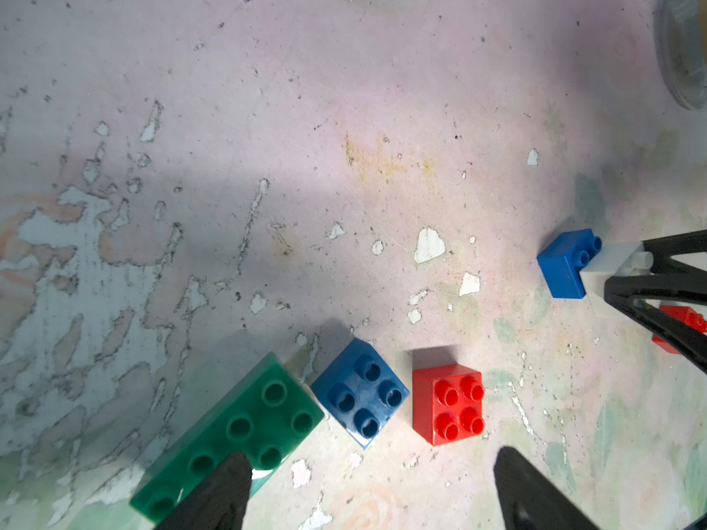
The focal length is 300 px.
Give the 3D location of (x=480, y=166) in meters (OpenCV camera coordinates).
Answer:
(0.076, -0.054, 0.176)

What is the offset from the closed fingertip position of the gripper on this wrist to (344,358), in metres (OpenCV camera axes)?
(-0.010, -0.016, 0.042)

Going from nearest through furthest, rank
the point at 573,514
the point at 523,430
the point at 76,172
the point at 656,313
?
the point at 573,514 → the point at 76,172 → the point at 656,313 → the point at 523,430

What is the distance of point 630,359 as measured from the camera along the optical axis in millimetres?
224

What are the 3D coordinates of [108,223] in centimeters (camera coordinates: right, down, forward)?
(-9.0, -1.4, 11.7)

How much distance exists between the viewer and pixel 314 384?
13.5 centimetres

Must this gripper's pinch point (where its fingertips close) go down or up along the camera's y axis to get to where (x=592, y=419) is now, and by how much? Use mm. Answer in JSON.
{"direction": "down", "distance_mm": 53}

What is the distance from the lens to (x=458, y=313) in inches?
6.59

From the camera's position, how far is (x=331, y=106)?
146 mm

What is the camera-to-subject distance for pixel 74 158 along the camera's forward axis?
0.375 feet

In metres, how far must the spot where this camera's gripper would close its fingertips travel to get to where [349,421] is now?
0.033

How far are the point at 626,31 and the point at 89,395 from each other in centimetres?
39.2

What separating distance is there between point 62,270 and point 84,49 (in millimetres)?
74

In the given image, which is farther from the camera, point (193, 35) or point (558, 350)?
point (558, 350)

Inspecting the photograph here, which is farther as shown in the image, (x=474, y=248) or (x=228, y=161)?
(x=474, y=248)

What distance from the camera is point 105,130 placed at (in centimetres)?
11.8

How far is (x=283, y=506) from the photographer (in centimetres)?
13.2

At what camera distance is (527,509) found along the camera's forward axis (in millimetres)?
67

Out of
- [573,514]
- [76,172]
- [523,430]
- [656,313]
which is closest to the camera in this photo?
[573,514]

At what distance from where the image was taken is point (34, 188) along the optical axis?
0.362ft

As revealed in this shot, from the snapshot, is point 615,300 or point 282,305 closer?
point 282,305

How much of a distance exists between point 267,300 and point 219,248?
0.028 metres

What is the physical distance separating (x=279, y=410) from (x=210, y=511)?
4.4 cm

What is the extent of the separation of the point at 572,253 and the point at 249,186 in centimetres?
18.6

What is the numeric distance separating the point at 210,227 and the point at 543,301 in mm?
200

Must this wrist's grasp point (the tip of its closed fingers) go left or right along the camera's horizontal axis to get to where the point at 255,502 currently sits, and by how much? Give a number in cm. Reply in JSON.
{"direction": "left", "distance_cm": 4.9}

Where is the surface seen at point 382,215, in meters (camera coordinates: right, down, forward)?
(0.015, -0.023, 0.153)
